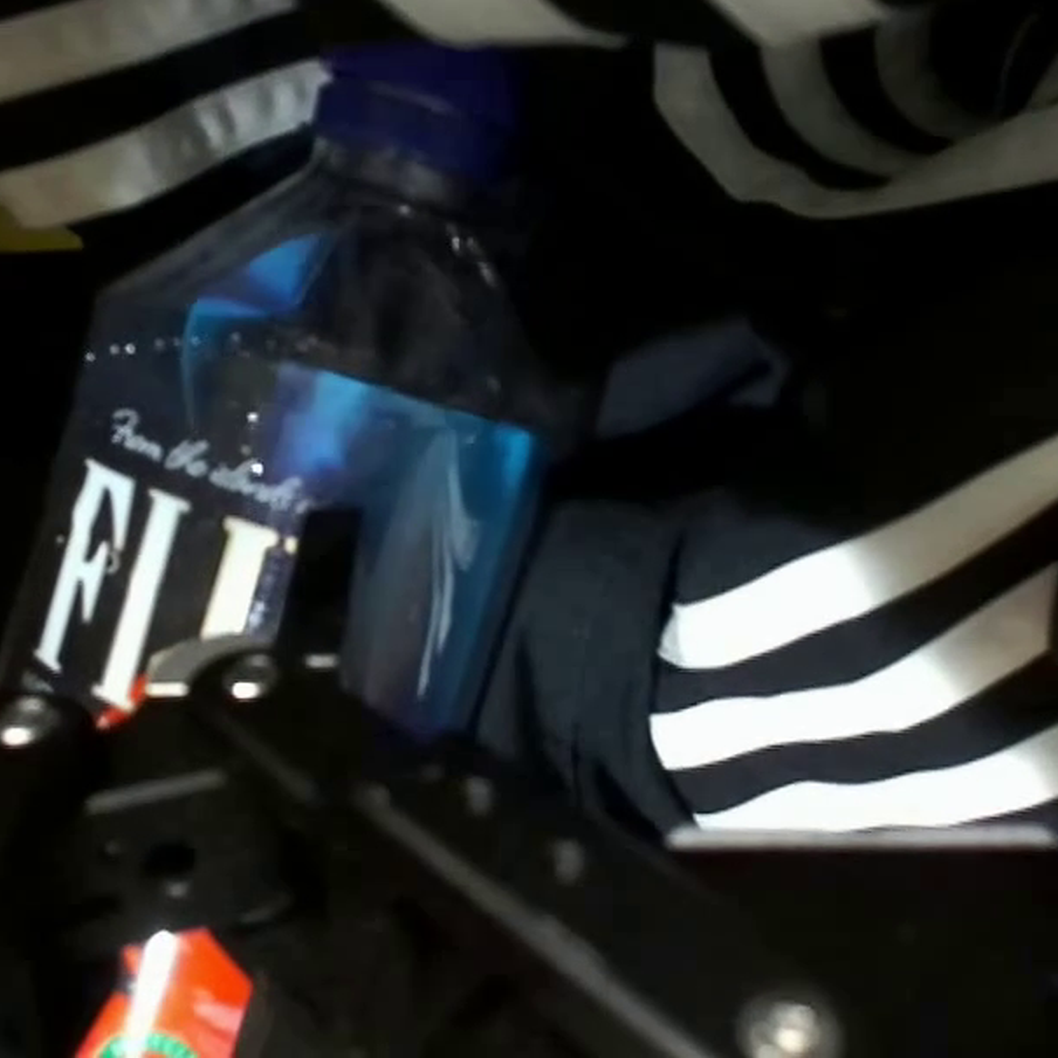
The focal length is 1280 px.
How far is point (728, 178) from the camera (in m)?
0.192
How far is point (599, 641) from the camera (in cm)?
20.6
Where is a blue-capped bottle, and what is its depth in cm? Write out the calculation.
Location: (313, 374)
Edge pixels: (93, 326), (553, 451)
Apparent size = √((553 − 93)² + (451 − 326)²) = 477 px
Real size ≈ 6.3 cm
Distance from the camera = focal length × real size ÷ apparent size = 1280 × 6.3 ÷ 477 = 16.9 cm
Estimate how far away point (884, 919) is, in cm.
9.0
